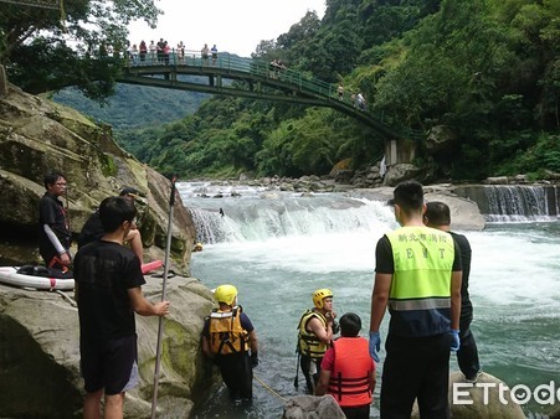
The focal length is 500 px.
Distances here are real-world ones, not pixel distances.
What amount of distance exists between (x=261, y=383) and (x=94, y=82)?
15.2m

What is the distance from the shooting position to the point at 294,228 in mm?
18200

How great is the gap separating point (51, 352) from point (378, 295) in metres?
2.54

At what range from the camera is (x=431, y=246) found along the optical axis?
283 centimetres

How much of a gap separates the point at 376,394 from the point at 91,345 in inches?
131

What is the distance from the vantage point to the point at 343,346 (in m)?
3.89

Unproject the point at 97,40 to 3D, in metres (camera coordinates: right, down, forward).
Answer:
(-5.97, -5.56, 16.61)

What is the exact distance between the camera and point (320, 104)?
3053 cm

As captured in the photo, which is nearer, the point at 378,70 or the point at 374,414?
the point at 374,414

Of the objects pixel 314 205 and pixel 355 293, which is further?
pixel 314 205

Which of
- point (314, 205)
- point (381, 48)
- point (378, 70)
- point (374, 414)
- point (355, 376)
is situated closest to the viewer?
point (355, 376)

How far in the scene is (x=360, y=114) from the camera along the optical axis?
103ft

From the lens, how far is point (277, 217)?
59.9ft

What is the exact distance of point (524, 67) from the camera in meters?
28.3

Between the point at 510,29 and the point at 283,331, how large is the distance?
27904 mm

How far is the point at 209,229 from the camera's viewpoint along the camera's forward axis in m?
17.0

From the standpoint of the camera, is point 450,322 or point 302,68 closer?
point 450,322

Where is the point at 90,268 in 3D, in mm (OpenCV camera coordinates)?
(-1121, 349, 3001)

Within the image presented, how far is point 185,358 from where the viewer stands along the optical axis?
189 inches

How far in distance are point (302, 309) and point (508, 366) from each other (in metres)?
3.88

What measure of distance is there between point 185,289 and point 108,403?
2595 millimetres

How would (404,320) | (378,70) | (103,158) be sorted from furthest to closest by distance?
(378,70), (103,158), (404,320)

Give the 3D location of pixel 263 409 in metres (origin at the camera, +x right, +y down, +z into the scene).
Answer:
(-0.16, 1.98, 4.91)
